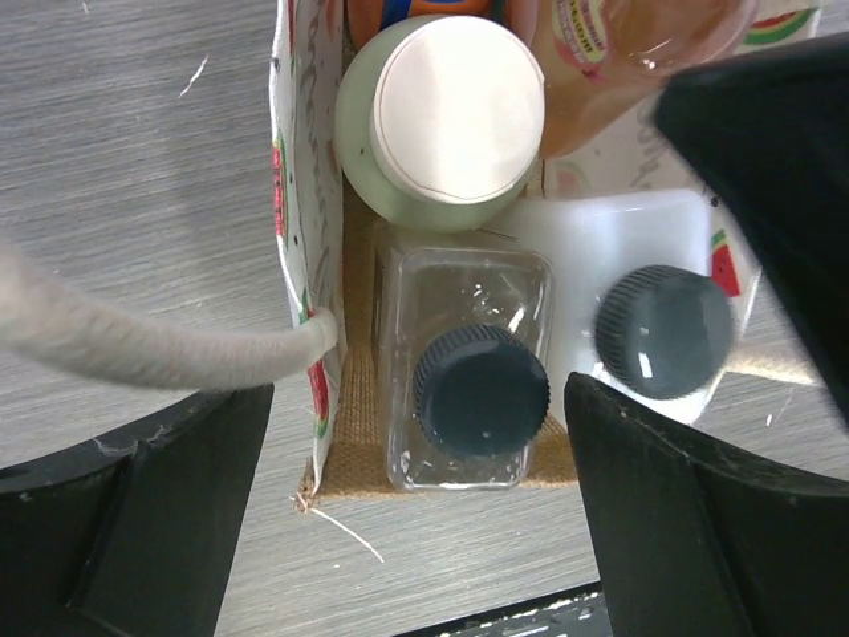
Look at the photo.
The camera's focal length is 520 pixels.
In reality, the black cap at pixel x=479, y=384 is 3.4 cm wide.
